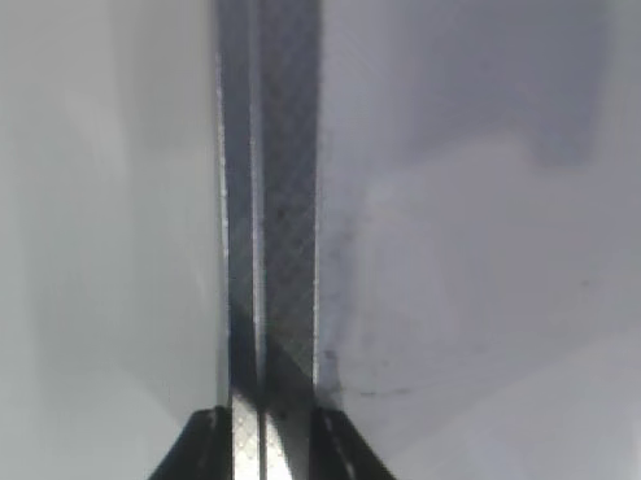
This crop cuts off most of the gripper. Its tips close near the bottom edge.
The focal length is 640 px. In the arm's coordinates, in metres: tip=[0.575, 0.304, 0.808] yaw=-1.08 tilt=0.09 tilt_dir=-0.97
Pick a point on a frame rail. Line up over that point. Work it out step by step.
Frame rail: at (260, 260)
Where the gripper would land: (268, 453)
Error right in the image ≈ -0.002 m
Error up in the image ≈ 0.039 m
Image right, in the arm's axes = (cos(yaw), sin(yaw)) = (cos(-1.08), sin(-1.08)) = (0.471, -0.882)
Image up, in the arm's axes = (-sin(yaw), cos(yaw)) = (0.882, 0.471)
Move = error right * image right + error up * image up = -0.002 * (0.471, -0.882) + 0.039 * (0.882, 0.471) = (0.033, 0.020) m
New position = tip + move = (0.575, 0.304) + (0.033, 0.020) = (0.608, 0.324) m
Length of the move = sqrt(0.033^2 + 0.020^2) = 0.039 m
Lined up to begin with (within 0.02 m)? 0.039 >= 0.02, so no
